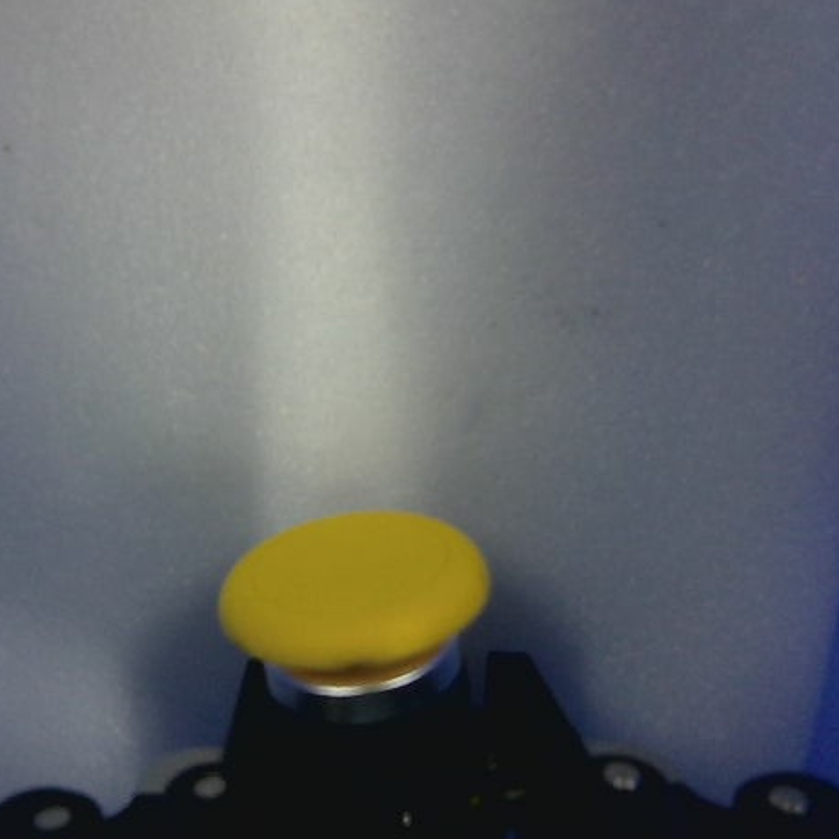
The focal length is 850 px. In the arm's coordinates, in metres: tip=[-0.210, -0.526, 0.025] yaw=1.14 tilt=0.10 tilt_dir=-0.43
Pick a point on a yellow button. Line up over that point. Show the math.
Yellow button: pixel (361, 592)
Where the gripper would land: (388, 706)
Error right in the picture: about -0.006 m
Error up in the picture: about 0.036 m
Picture right, in the arm's axes = (cos(yaw), sin(yaw)) = (cos(1.14), sin(1.14)) = (0.418, 0.909)
Picture up, in the arm's axes = (-sin(yaw), cos(yaw)) = (-0.909, 0.418)
Move = error right * picture right + error up * picture up = -0.006 * (0.418, 0.909) + 0.036 * (-0.909, 0.418) = (-0.035, 0.010) m
Goal = tip + move = (-0.210, -0.526) + (-0.035, 0.010) = (-0.245, -0.516) m
Distance to move = sqrt((-0.035)^2 + 0.010^2) = 0.036 m
Already lined up (within 0.02 m)? 0.036 >= 0.02, so no
